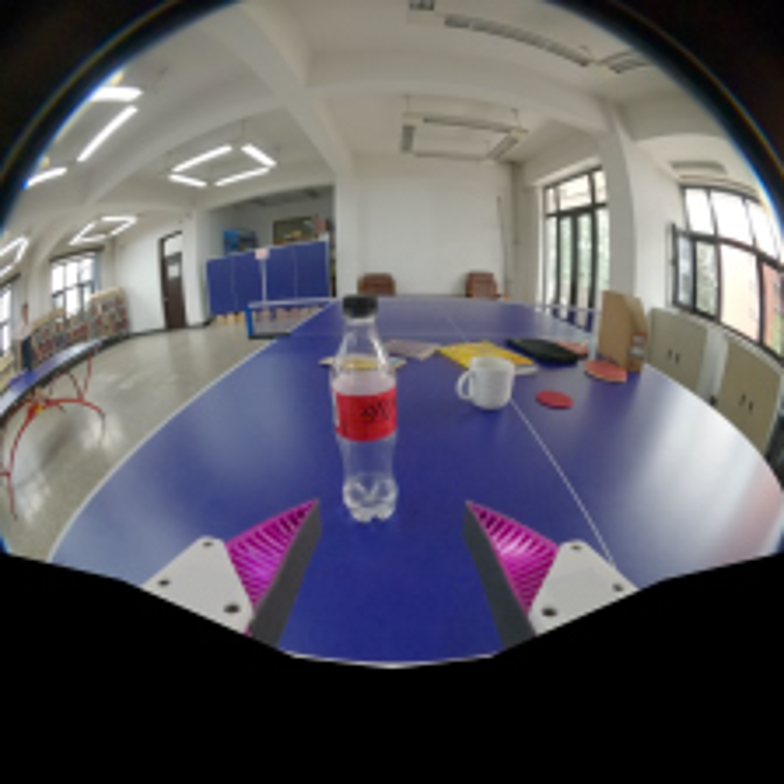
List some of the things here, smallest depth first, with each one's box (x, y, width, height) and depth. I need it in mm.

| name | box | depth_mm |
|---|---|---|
| clear plastic bottle | [332, 294, 67, 228] | 266 |
| white mug | [455, 357, 59, 53] | 558 |
| red coaster | [536, 392, 38, 18] | 614 |
| red coaster | [584, 360, 42, 22] | 773 |
| cardboard magazine holder | [598, 290, 50, 81] | 831 |
| yellow book | [441, 343, 95, 31] | 900 |
| black pouch | [508, 340, 73, 24] | 927 |
| brown chair | [357, 273, 39, 25] | 5757 |
| blue partition panel | [294, 242, 35, 56] | 5803 |
| blue partition panel | [228, 252, 34, 60] | 5862 |
| blue partition panel | [206, 259, 32, 56] | 5870 |
| brown chair | [466, 273, 34, 28] | 5911 |
| blue partition panel | [266, 248, 32, 53] | 6027 |

